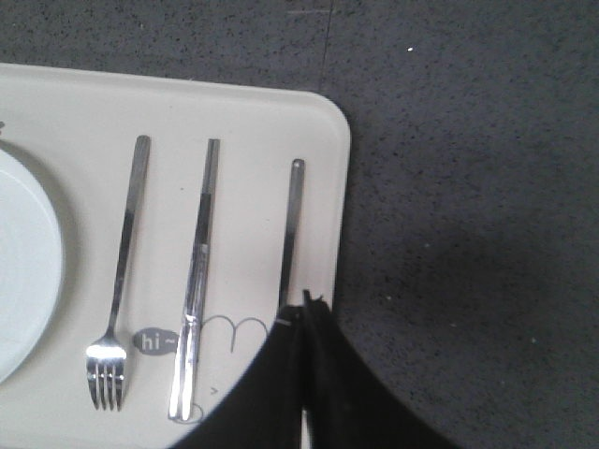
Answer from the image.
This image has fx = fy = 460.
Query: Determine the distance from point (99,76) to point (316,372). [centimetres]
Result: ~30.8 cm
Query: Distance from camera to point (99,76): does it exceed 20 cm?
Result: yes
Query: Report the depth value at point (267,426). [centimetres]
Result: ~6.6 cm
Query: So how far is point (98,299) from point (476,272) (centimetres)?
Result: ~25.5 cm
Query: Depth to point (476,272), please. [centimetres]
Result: ~31.2 cm
